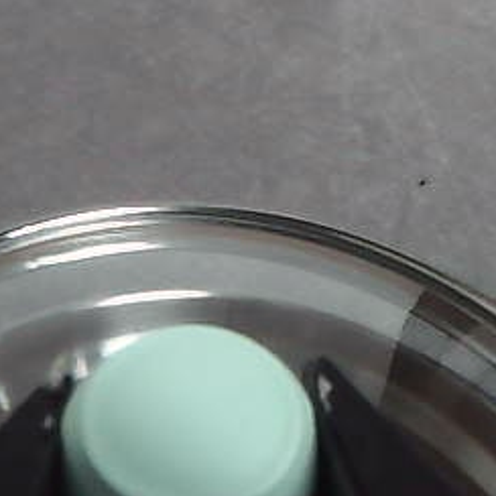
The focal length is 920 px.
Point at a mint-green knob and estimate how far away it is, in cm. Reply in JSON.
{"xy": [190, 427], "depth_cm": 9.7}
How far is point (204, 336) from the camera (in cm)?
10.8
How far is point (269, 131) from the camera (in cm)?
49.2
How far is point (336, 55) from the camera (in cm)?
55.2
